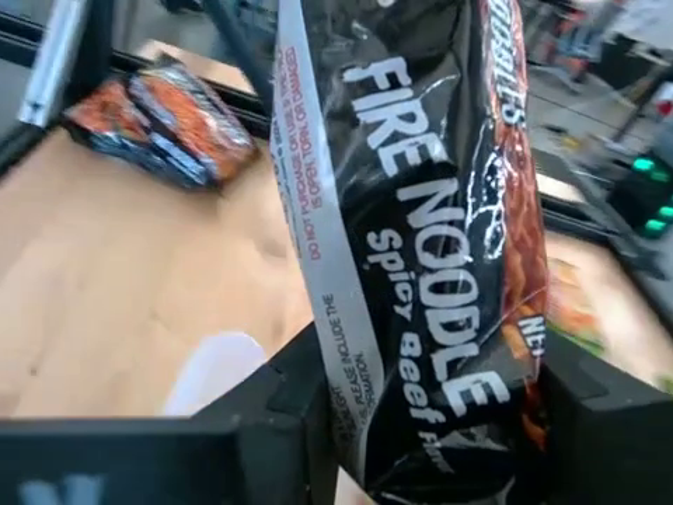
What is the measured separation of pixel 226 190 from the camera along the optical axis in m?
0.453

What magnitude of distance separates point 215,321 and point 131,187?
162mm

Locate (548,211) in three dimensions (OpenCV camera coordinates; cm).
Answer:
(31.3, -6.1, 65.5)

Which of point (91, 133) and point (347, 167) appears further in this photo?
point (91, 133)

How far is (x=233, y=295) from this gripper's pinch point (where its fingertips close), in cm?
26.8

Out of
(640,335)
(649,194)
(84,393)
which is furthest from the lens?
(649,194)

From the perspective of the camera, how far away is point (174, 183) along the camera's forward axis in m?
0.432

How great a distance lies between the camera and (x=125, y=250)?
0.356 meters

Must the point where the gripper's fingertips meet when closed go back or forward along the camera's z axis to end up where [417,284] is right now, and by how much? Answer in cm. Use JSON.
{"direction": "back", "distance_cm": 4.1}

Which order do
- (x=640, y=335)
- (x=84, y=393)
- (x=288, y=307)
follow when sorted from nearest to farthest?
(x=84, y=393), (x=288, y=307), (x=640, y=335)

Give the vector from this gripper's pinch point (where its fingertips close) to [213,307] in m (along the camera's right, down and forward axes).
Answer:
(-0.106, 0.023, 0.235)

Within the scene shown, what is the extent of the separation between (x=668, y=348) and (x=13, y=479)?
64.6cm

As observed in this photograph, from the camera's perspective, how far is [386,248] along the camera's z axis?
6.8 cm

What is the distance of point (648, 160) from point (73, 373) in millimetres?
3751

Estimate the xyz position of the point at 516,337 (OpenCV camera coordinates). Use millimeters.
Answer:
(28, 13, 68)

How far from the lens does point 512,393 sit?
0.221ft

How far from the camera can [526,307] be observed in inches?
2.74

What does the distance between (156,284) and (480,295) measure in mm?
316

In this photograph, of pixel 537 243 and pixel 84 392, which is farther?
pixel 84 392

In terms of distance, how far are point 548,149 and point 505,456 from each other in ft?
13.148

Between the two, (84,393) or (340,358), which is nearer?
(340,358)

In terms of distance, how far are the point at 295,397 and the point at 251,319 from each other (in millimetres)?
291

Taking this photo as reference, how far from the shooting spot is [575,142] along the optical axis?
3.914 m

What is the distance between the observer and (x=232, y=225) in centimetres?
41.9

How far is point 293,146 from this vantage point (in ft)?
0.244

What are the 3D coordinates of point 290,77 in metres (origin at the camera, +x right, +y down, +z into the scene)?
(-0.007, -0.028, 0.073)

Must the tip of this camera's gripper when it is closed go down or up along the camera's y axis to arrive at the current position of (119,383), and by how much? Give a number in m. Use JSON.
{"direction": "down", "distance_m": 0.061}
